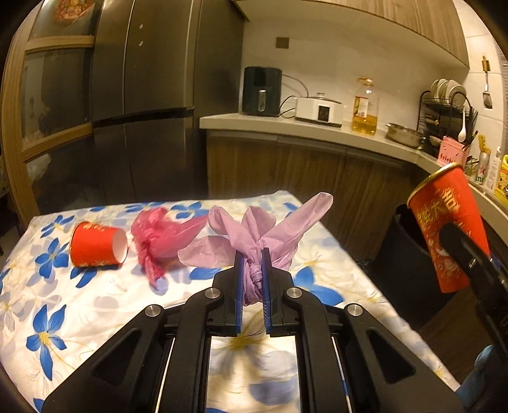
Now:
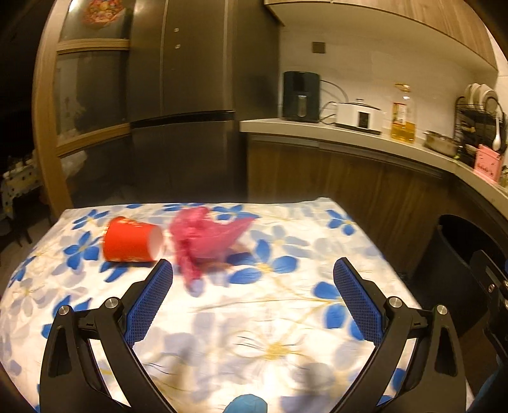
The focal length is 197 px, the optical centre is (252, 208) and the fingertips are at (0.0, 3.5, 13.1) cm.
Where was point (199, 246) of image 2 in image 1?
[158, 246]
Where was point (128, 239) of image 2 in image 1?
[93, 244]
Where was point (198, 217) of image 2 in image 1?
[157, 218]
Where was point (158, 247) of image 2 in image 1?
[122, 249]
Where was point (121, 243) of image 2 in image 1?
[88, 248]
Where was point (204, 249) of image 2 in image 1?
[164, 248]
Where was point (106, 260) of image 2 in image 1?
[75, 266]
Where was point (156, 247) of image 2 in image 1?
[120, 249]
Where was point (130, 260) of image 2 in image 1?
[97, 264]
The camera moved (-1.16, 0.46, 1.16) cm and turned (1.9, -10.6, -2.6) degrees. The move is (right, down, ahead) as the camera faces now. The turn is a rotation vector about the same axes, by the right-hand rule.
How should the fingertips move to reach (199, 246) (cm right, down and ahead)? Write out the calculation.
Match in image 1: (158, 246)
Lens distortion: small
Without the rotation = (158, 246) rotated by (-1.9, 10.6, 2.6) degrees = (197, 247)
Shift in x = 197 - 199 = -2 px, too small to triangulate
Depth ≈ 22.6 cm
Right of the camera ≈ -6.4 cm
Down from the camera ≈ 4.6 cm
From the fingertips = (right, down, depth) - fingertips = (-6.4, 4.6, 22.6) - (0.0, 3.5, 13.1) = (-6.4, 1.1, 9.5) cm
Between the fingers? no
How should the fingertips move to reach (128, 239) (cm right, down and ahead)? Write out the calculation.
Match in image 1: (93, 244)
Lens distortion: too large to triangulate
Depth ≈ 22.9 cm
Right of the camera ≈ -17.1 cm
Down from the camera ≈ 4.3 cm
From the fingertips = (right, down, depth) - fingertips = (-17.1, 4.3, 22.9) - (0.0, 3.5, 13.1) = (-17.1, 0.8, 9.8) cm
Between the fingers? no
